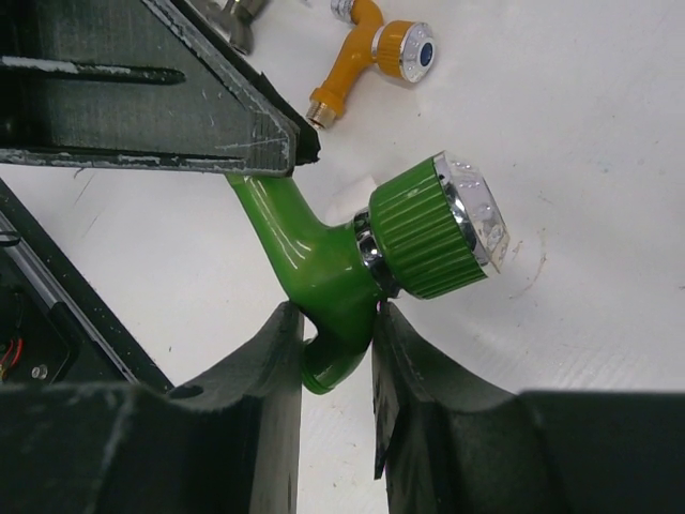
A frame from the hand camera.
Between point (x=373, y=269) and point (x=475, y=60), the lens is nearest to point (x=373, y=269).
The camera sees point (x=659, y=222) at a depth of 23 cm.
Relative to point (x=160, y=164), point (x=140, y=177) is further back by 29 cm.
